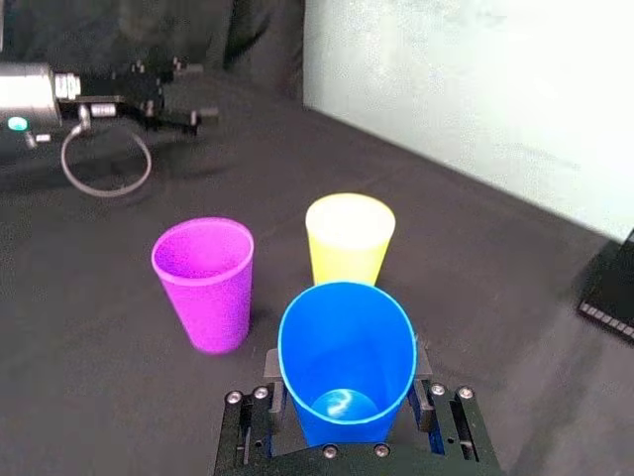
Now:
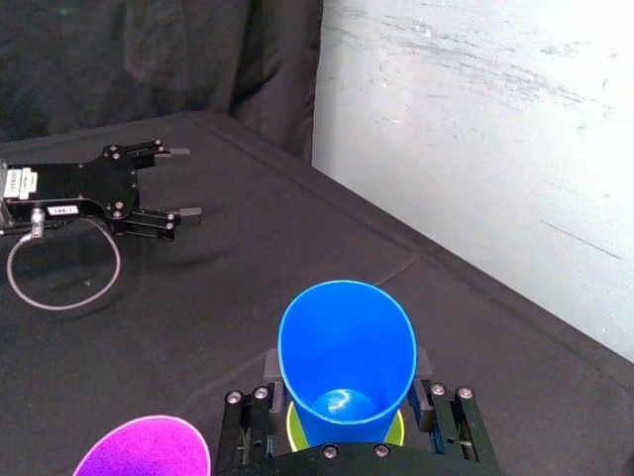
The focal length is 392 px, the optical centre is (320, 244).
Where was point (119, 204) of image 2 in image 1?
[150, 103]
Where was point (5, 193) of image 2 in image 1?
[56, 94]
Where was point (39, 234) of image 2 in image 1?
[87, 126]
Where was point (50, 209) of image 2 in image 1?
[93, 109]
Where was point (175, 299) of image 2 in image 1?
[197, 197]
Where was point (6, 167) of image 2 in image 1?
[53, 72]
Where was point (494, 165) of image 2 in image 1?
[470, 99]
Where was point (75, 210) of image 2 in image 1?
[113, 111]
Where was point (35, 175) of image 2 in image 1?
[78, 80]
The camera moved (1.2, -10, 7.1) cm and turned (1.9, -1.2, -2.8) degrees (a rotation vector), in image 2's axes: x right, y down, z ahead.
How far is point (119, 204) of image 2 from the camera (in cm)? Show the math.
In image 1: (150, 103)
Lens distortion: small
Without the rotation = (150, 103) rotated by (-1.9, 1.2, 2.8) degrees = (168, 111)
Parallax in y = 111 - 204 = -93 px
Pixels from centre = 111 - 244 = -133 px
Depth = (focal length × move down - pixels from centre × move ahead) / parallax = (392 × (-10) - (-133) × 7.1) / (-93) = (-3920 - (-944.3)) / (-93) = -2975.7 / (-93) = 32.0 cm
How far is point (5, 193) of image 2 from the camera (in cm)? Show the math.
In image 1: (56, 94)
Lens distortion: small
Without the rotation = (56, 94) rotated by (-1.9, 1.2, 2.8) degrees = (78, 98)
Parallax in y = 98 - 193 = -95 px
Pixels from centre = 98 - 244 = -146 px
Depth = (focal length × move down - pixels from centre × move ahead) / parallax = (392 × (-10) - (-146) × 7.1) / (-95) = (-3920 - (-1036.6)) / (-95) = -2883.4 / (-95) = 30.4 cm
